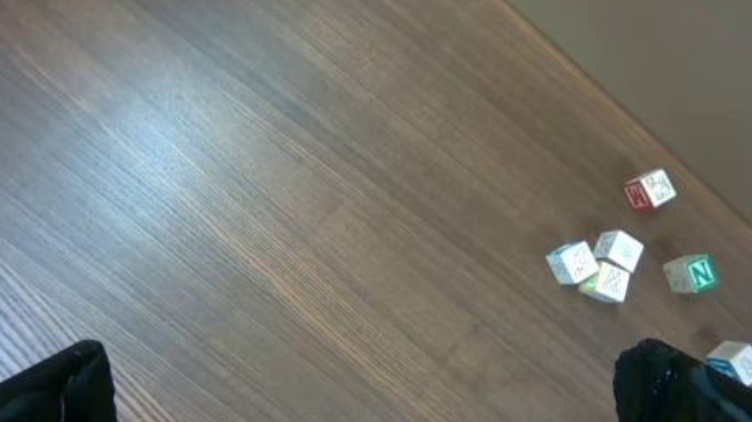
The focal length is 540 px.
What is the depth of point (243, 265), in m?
0.46
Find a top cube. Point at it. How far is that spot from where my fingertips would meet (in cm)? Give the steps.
Where the fingertips would meet: at (369, 369), depth: about 9.5 cm
Top cube: at (647, 189), depth: about 52.6 cm
Ahead = object depth - fingertip depth = 52.6 - 9.5 = 43.1 cm
Right of the fingertips: about 27.1 cm
Down from the fingertips: about -2.5 cm
Straight-line distance = sqrt(ahead^2 + right^2 + down^2) = sqrt(43.1^2 + 27.1^2 + (-2.5)^2) = 51.0 cm
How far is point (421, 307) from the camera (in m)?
0.48
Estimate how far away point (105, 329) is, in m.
0.43
